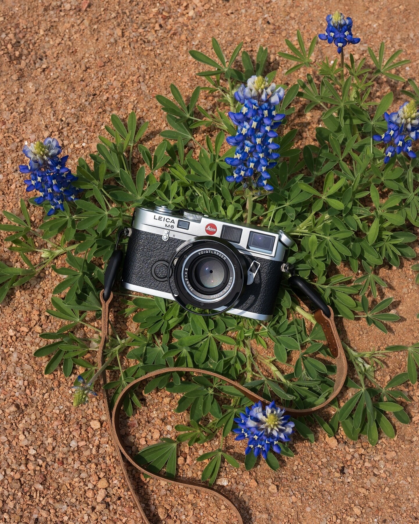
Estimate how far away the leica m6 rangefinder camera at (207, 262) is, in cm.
96.3
